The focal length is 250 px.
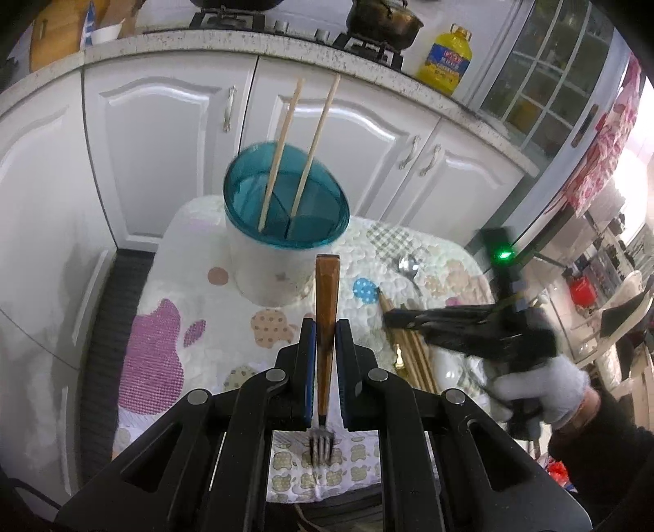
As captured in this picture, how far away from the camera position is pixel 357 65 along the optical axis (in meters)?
0.375

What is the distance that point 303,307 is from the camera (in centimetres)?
29.7

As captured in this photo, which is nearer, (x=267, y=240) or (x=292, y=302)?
(x=267, y=240)

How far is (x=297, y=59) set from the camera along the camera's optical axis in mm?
356

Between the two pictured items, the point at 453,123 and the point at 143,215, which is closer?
the point at 453,123

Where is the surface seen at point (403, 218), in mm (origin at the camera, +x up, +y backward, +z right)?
(159, -776, 259)

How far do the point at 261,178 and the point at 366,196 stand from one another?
48.9 centimetres

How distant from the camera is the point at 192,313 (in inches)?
9.71

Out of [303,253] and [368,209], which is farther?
[368,209]

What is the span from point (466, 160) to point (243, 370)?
74.3 centimetres

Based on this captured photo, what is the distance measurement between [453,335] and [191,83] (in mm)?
610

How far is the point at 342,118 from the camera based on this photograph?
19.54 inches

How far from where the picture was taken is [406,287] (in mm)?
376

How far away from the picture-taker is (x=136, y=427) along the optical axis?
151 mm

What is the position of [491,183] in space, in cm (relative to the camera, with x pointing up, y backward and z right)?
(27.9, -66.8, 55.8)

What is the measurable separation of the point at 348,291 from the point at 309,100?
1.354 feet

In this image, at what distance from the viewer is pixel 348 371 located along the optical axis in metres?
0.086
